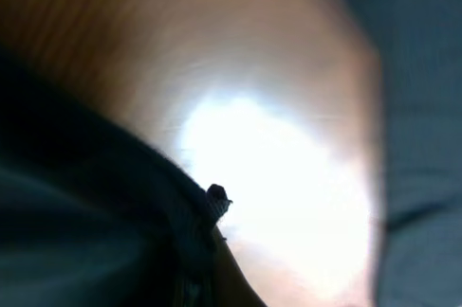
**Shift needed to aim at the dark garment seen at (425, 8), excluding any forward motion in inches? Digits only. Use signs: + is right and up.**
(4.5, 2.6)

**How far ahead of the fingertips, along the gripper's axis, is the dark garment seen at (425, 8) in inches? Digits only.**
3.6

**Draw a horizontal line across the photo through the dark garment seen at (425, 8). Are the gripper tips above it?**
no

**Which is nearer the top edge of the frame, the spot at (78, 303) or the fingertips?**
the fingertips

